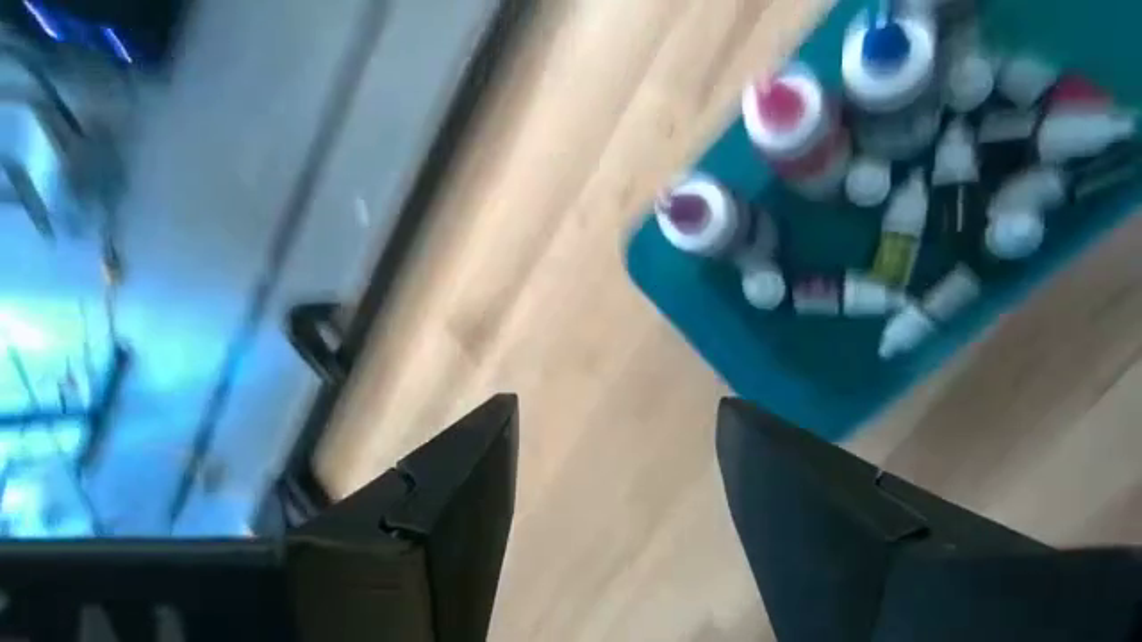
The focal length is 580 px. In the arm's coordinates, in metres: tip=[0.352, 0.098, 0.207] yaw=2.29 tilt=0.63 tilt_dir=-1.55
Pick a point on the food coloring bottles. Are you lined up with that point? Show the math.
Food coloring bottles: at (893, 123)
Going straight down, the gripper lands at: (775, 384)
Gap right in the image ≈ 0.045 m
Gap up in the image ≈ 0.096 m
Image right, in the arm's axes = (cos(yaw), sin(yaw)) = (cos(2.29), sin(2.29)) = (-0.659, 0.752)
Image up, in the arm's axes = (-sin(yaw), cos(yaw)) = (-0.752, -0.659)
Move = gap right × image right + gap up × image up = 0.045 × (-0.659, 0.752) + 0.096 × (-0.752, -0.659) = (-0.102, -0.029) m
New position = tip + move = (0.352, 0.098) + (-0.102, -0.029) = (0.250, 0.069) m
Distance to move = √((-0.102)² + (-0.029)²) = 0.106 m
Lined up (within 0.02 m)? 0.106 ≥ 0.02, so no
